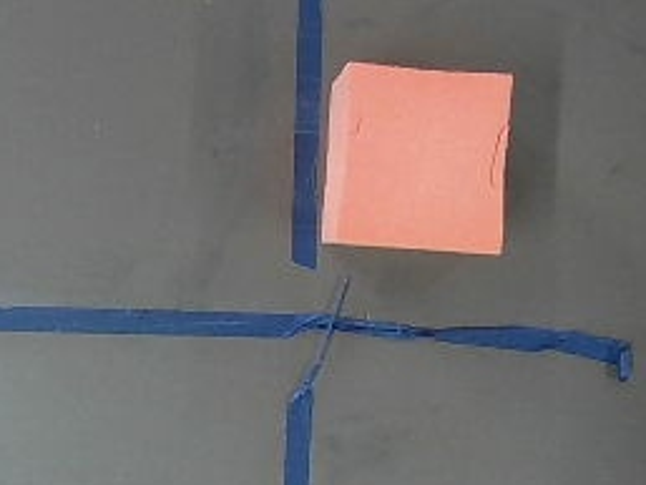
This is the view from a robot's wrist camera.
**Question:** What's the depth of point (335,192) in this frame? Reply in plain English.
**Answer:** Looks like 42.2 cm.

**Question:** From this vantage point, how far off is point (594,380)? Reply in plain English.
**Answer:** 47.6 cm or so.

**Question:** How far are point (343,418) and point (468,49) from each other? Reply in plain English.
**Answer:** Approximately 15.5 cm.

**Question:** camera to point (250,353) distance pls
Reply in plain English.
**Answer:** 46.6 cm or so.

**Question:** Tell me the distance from the camera to point (468,49). Reply in plain English.
**Answer:** Close to 47.3 cm.

**Question:** Could you work out the distance between point (594,380) and point (335,192)? Reply in plain English.
**Answer:** Approximately 14.0 cm.

**Question:** Camera-to-point (69,250) range? Reply in plain English.
**Answer:** Approximately 46.1 cm.

**Question:** What's the camera depth reading for point (586,217)? Reply in plain English.
**Answer:** Estimated at 47.6 cm.

